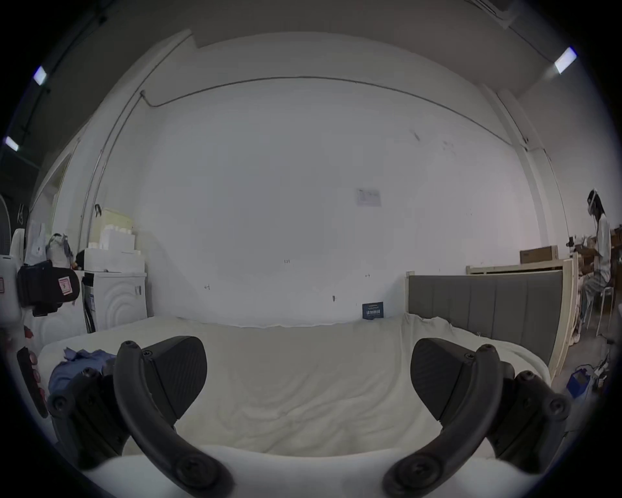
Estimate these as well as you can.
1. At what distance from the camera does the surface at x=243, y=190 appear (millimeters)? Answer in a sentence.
The surface at x=243, y=190 appears at a camera distance of 1384 mm.
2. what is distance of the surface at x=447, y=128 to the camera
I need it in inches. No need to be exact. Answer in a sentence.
The surface at x=447, y=128 has a depth from the camera of 67 in.
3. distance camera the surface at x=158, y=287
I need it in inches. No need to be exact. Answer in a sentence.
Measured from the camera, the surface at x=158, y=287 is 48 in away.
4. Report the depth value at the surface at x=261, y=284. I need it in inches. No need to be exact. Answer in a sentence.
In camera coordinates, the surface at x=261, y=284 has a depth of 51 in.
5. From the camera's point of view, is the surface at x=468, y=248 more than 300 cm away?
No
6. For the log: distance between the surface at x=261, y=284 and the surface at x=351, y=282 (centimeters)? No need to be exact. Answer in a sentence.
The distance of the surface at x=261, y=284 from the surface at x=351, y=282 is about 66 cm.
